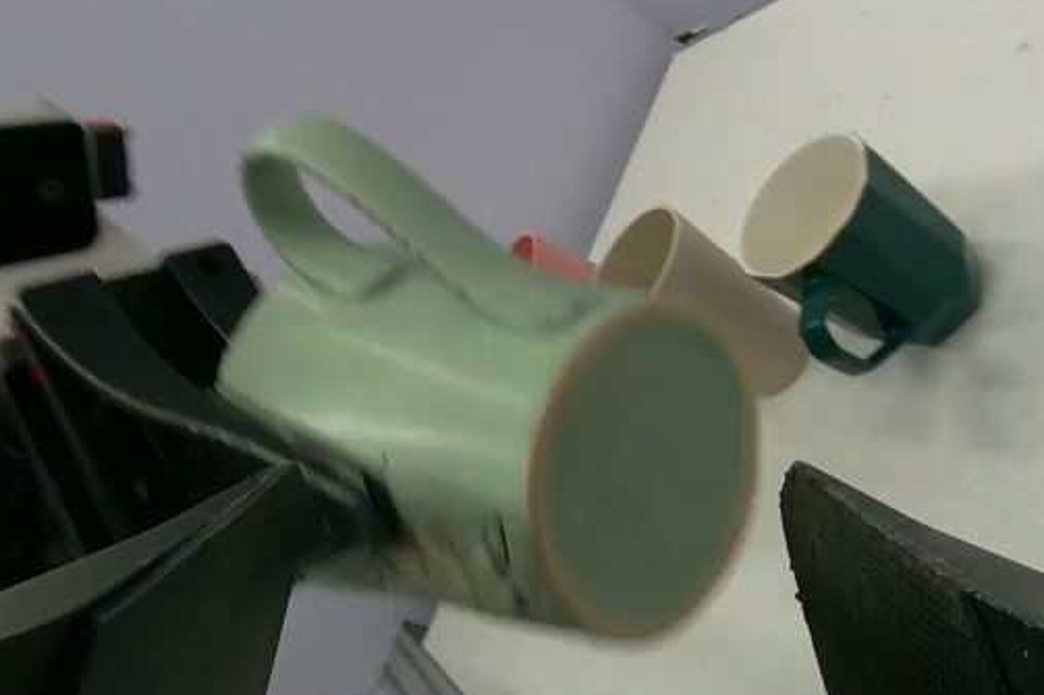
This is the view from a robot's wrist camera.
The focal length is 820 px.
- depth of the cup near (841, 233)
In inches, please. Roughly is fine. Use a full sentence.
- From the viewpoint of this photo, the cup near (841, 233) is 15 in away.
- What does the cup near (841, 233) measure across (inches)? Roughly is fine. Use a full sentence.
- Edge to edge, the cup near (841, 233) spans 3 in.
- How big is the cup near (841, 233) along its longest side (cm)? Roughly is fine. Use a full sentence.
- At its longest, the cup near (841, 233) measures roughly 12 cm.
